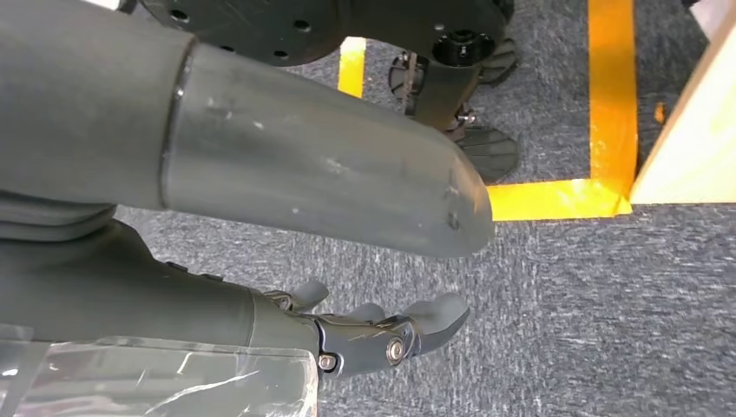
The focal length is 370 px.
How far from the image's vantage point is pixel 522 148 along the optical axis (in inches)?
27.46

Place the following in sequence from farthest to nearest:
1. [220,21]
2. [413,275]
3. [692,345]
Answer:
[413,275] → [692,345] → [220,21]

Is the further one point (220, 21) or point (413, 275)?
point (413, 275)

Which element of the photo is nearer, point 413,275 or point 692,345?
point 692,345

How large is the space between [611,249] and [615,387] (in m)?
0.21

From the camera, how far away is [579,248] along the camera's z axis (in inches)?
24.53

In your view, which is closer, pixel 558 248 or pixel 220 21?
pixel 220 21

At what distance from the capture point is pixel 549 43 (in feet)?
2.34

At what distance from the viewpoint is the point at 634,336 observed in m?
0.57

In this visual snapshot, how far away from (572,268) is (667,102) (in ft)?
1.02

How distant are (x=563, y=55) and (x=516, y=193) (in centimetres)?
27.8

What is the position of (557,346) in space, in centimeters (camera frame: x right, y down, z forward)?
(31.5, 21.9, 61.1)

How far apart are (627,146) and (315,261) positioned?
0.65 metres

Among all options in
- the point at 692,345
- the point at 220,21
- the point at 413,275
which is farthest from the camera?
the point at 413,275

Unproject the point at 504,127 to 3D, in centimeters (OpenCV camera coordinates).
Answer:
(26.7, -16.7, 72.1)

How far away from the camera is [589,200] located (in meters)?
0.63

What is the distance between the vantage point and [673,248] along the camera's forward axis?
1.857 ft

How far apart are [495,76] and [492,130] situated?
0.381ft

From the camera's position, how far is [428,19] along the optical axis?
0.914 feet

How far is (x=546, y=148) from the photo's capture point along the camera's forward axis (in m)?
0.68

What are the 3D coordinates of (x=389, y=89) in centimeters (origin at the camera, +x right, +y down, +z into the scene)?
(5.2, -28.5, 86.2)

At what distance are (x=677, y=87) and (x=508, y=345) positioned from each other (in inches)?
20.12

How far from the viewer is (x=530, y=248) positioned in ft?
2.16
